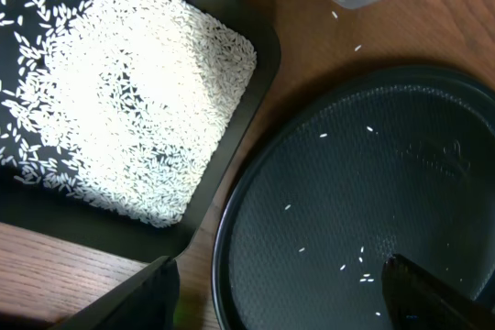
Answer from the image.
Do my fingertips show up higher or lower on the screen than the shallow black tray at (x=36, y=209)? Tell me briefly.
In the camera image, the fingertips appear lower than the shallow black tray at (x=36, y=209).
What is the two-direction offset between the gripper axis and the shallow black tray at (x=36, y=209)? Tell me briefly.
Go 16.9 centimeters left and 4.4 centimeters down.
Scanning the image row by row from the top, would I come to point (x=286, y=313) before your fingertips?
No.
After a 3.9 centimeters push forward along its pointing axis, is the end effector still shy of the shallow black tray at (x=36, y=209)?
yes
